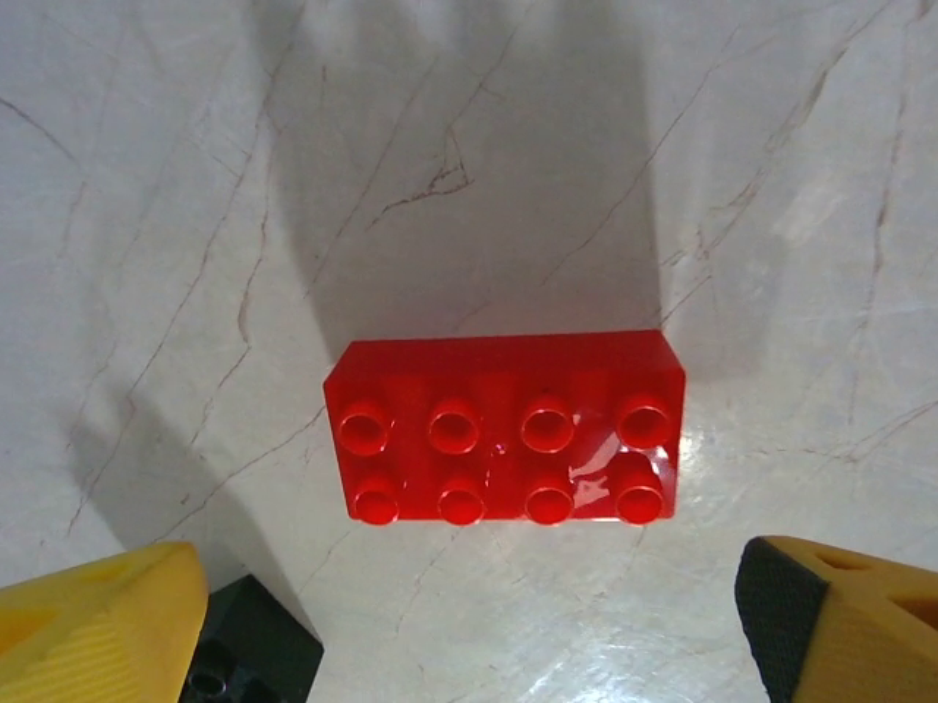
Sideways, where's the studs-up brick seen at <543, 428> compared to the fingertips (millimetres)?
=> right by 12
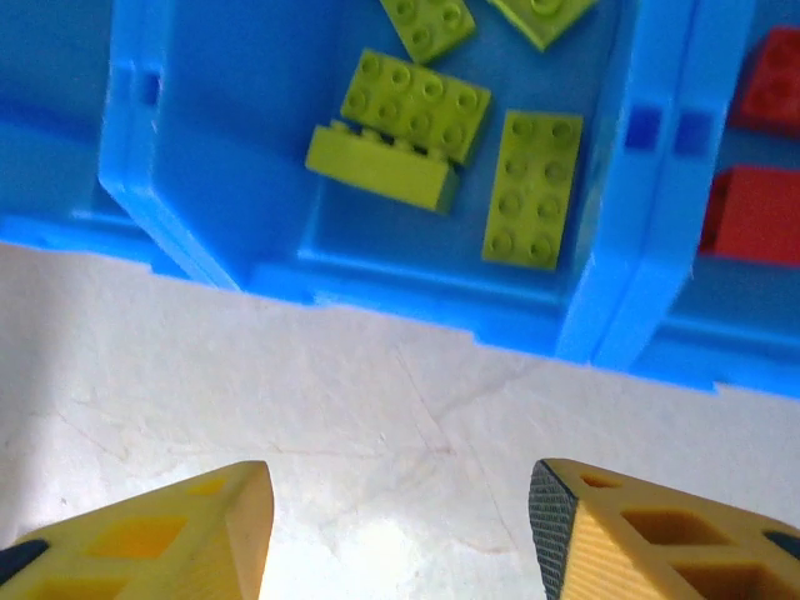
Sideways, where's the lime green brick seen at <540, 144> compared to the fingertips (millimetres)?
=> right by 58
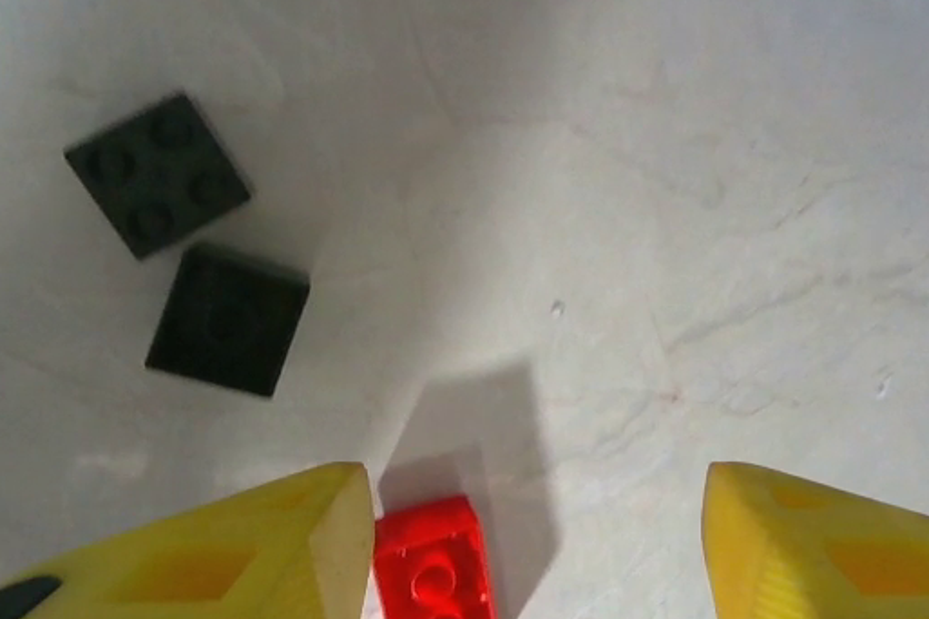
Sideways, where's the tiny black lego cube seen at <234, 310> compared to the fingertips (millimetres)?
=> left by 76
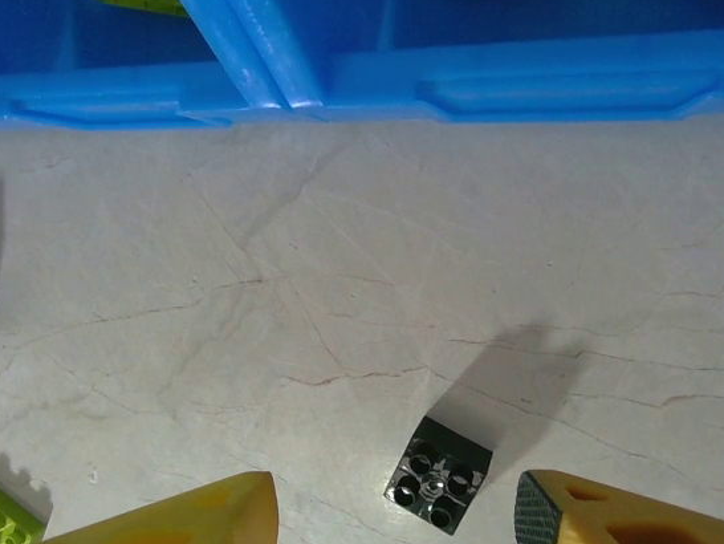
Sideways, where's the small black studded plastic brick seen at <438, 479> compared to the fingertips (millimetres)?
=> right by 17
